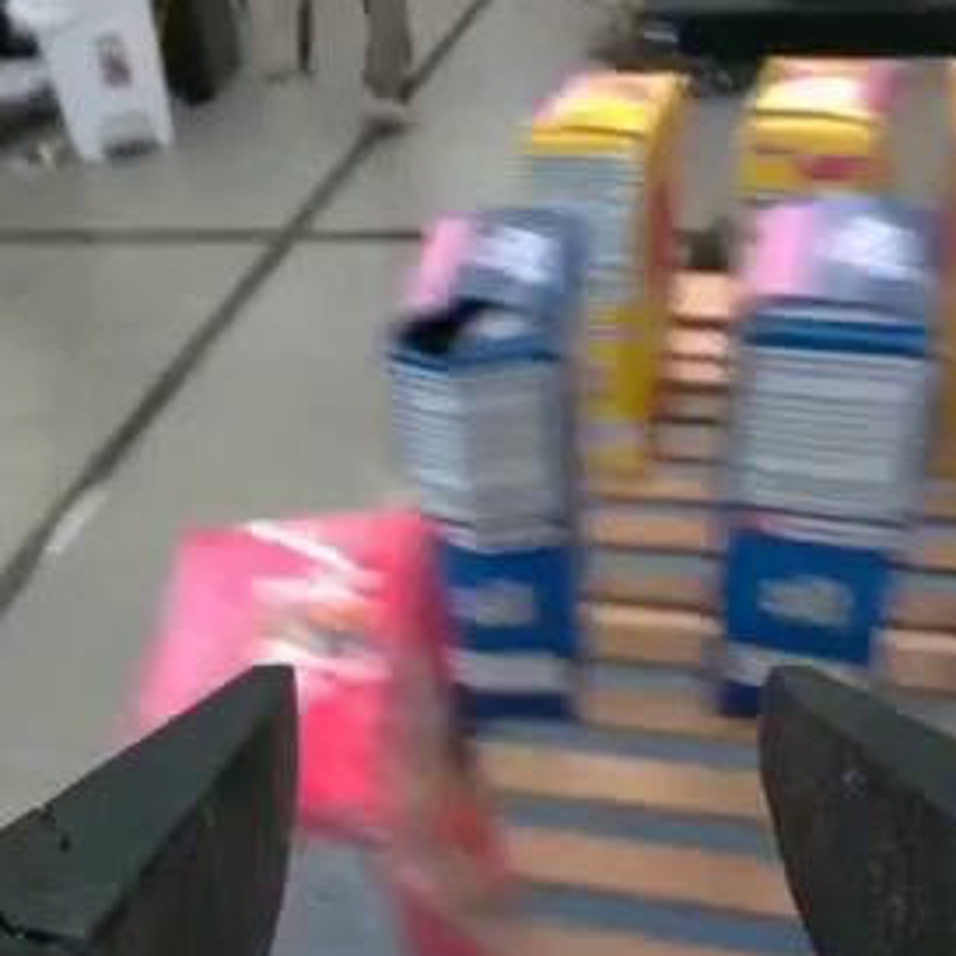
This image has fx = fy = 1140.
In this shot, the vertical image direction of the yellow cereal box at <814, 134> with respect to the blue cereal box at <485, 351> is up.
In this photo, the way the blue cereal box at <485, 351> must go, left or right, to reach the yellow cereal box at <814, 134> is right.
